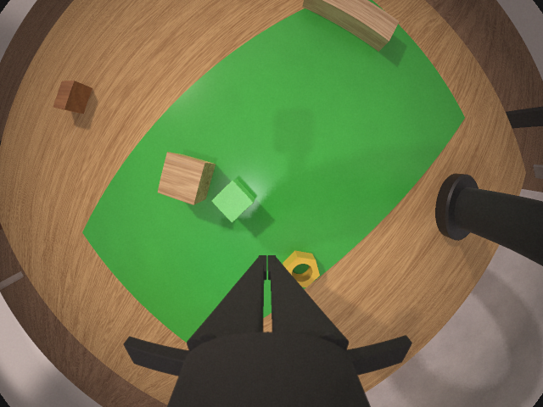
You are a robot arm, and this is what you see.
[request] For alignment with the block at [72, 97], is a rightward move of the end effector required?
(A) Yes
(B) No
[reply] (B) No
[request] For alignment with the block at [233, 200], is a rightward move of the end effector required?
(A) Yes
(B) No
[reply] (B) No
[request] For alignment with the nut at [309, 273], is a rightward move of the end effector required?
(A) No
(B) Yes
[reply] (B) Yes
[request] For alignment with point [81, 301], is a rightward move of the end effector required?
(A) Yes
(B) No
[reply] (B) No
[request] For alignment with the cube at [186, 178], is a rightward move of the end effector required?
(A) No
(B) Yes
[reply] (A) No
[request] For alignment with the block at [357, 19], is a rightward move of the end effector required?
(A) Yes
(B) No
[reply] (A) Yes
